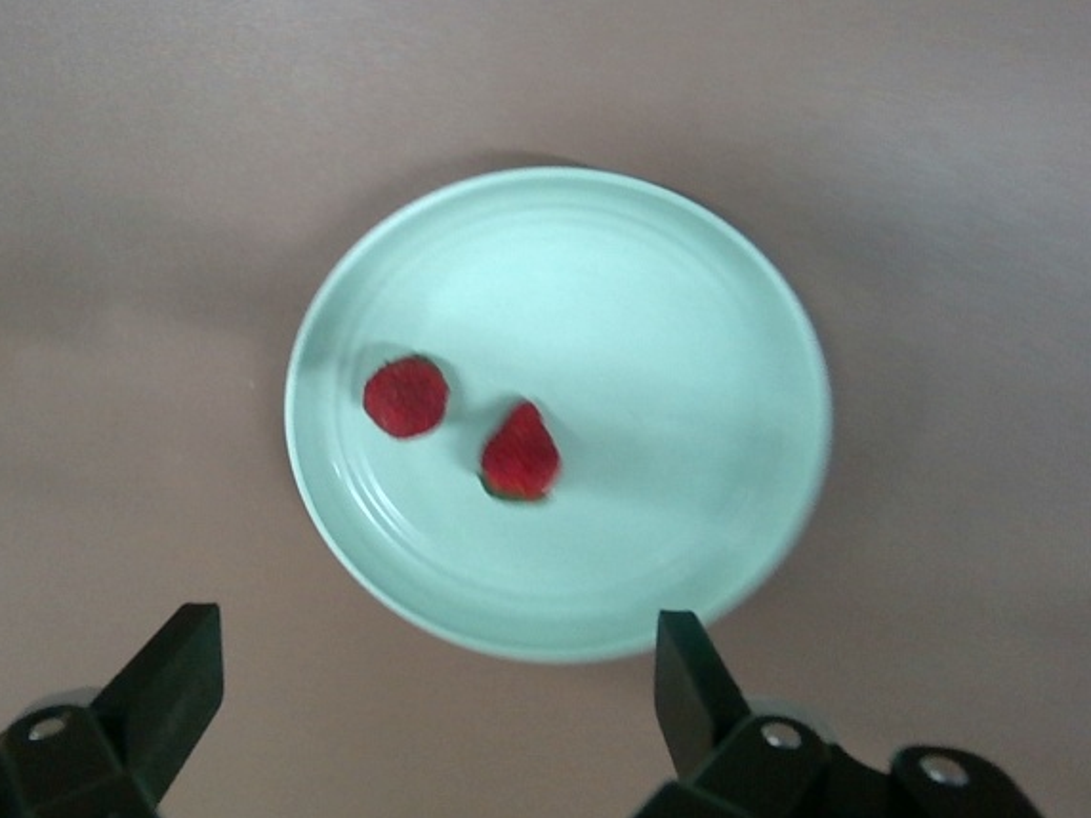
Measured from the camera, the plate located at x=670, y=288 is 11in away.
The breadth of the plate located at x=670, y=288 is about 8in.
